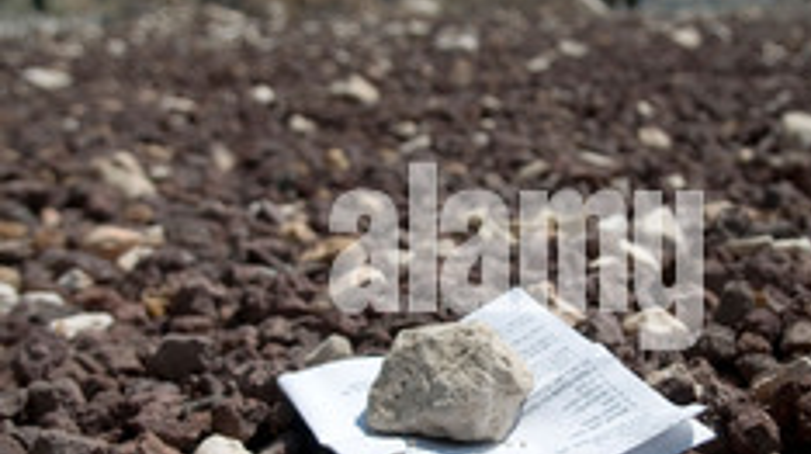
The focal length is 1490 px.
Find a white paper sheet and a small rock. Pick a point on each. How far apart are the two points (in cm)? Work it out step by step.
White paper sheet: at (542, 441), depth: about 55.1 cm
Small rock: at (448, 386), depth: about 55.2 cm
Gap across the image: about 4.0 cm
Depth gap = 55.2 - 55.1 = 0.1 cm
Straight-line distance = sqrt(gap across the image^2 + depth gap^2) = sqrt(4.0^2 + 0.1^2) = 4.0 cm
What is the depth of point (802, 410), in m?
0.556
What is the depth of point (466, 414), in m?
0.549
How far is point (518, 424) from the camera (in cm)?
56.5
